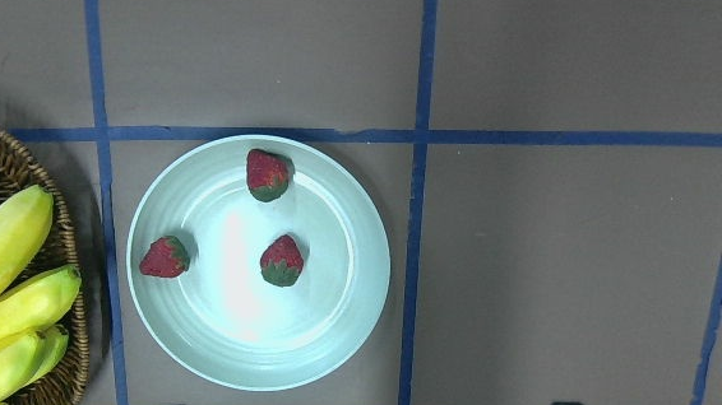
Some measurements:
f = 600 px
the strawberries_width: 33 millimetres
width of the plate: 196 millimetres
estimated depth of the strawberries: 431 millimetres
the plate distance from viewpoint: 475 millimetres
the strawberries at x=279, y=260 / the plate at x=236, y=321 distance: 75 millimetres
